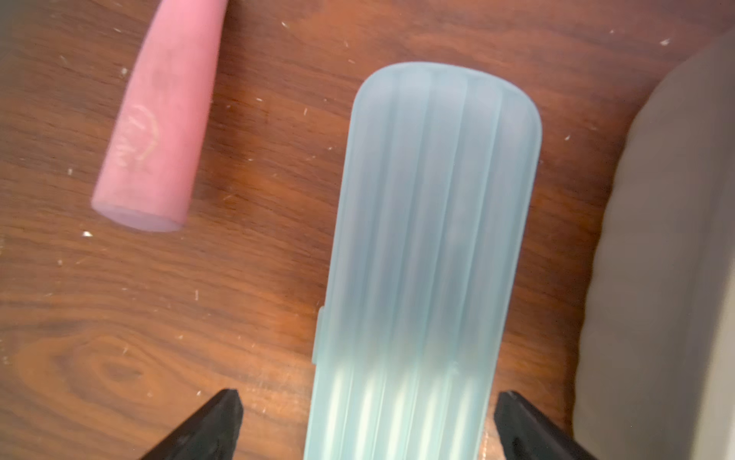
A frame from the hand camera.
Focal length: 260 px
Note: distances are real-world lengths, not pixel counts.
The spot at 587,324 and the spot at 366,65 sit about 15 cm from each other.
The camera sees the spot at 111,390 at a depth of 13 cm.
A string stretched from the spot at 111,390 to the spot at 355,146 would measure 17 cm.
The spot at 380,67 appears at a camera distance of 12 cm.
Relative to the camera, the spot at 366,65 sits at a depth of 12 cm.
